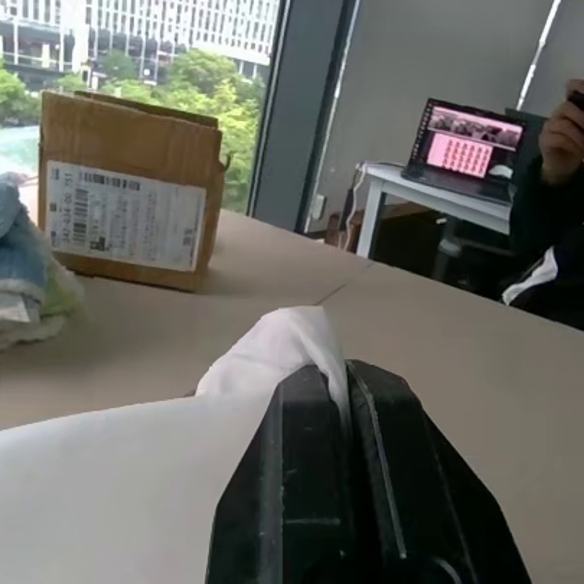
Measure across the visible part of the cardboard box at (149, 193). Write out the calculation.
Actual span ≈ 13.8 cm
Opposite edges: (39, 176), (220, 204)
Apparent span = √((220 - 39)² + (204 - 176)²) = 183 px
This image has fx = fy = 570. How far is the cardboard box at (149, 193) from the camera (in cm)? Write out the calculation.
Depth = focal length × actual span / apparent span = 570 × 13.8 / 183 = 43.0 cm
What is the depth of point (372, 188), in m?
1.660
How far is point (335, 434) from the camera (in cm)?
7.2
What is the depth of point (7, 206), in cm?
32.8
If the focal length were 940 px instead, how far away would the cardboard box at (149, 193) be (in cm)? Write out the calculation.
Depth = focal length × actual span / apparent span = 940 × 13.8 / 183 = 70.9 cm
